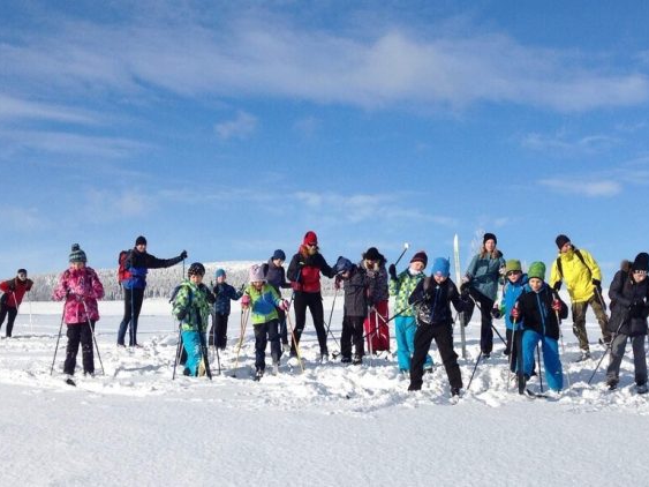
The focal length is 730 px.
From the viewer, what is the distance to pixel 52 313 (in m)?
30.5

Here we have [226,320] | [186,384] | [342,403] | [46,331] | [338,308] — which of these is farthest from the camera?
[338,308]

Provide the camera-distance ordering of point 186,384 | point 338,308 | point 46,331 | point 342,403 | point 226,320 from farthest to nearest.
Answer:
point 338,308 > point 46,331 > point 226,320 > point 186,384 > point 342,403

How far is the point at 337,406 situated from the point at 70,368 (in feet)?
13.9

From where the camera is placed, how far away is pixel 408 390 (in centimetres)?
799

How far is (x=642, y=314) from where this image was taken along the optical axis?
8.51 metres

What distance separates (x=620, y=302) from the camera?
8736mm

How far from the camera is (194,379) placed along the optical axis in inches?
357

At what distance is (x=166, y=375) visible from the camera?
950 centimetres

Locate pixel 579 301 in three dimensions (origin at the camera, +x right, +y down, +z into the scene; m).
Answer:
(3.83, 0.88, 10.80)

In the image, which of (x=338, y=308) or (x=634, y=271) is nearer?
(x=634, y=271)

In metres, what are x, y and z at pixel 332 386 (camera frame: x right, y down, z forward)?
(0.09, 1.61, 8.27)

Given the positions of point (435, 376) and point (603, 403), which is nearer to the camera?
point (603, 403)

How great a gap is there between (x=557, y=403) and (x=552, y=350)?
988 millimetres

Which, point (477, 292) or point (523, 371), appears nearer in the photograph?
point (523, 371)

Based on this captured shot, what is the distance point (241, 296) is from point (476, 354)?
3.89m

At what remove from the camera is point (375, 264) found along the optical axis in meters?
10.9

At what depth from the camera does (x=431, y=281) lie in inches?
329

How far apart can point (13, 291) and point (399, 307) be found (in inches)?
422

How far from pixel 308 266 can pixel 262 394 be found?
3.67 meters

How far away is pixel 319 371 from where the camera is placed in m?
9.73

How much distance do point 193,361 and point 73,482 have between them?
196 inches

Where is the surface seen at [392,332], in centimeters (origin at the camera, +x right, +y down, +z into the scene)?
(153, 200, 1631)
